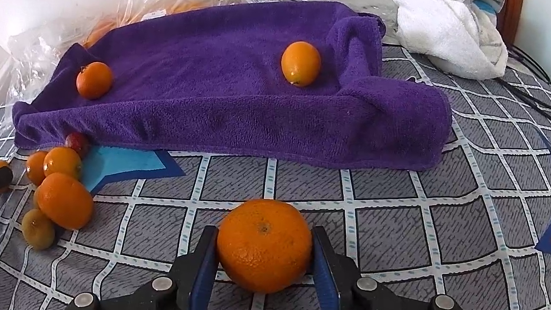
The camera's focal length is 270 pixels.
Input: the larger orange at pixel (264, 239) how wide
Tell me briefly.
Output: I'd say 3.8 cm.
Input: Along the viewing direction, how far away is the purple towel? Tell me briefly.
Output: Maybe 22.7 cm.
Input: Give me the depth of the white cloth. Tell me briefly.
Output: That's 17.5 cm.
